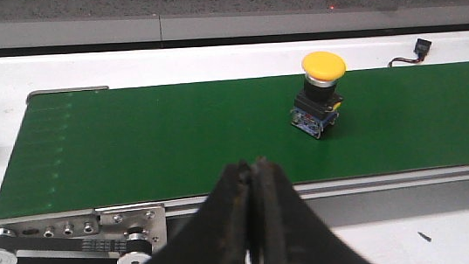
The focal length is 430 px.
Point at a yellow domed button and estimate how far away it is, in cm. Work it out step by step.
Location: (322, 65)
Endpoints: (302, 66), (345, 66)
Size in pixels = 345 - 302 = 43 px
Physical size ~ 3.6 cm
Distance = focal length * physical size / size in pixels = 430 * 3.6 / 43 = 36.0 cm
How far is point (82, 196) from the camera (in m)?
0.343
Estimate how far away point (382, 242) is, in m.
0.405
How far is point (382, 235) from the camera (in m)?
0.411
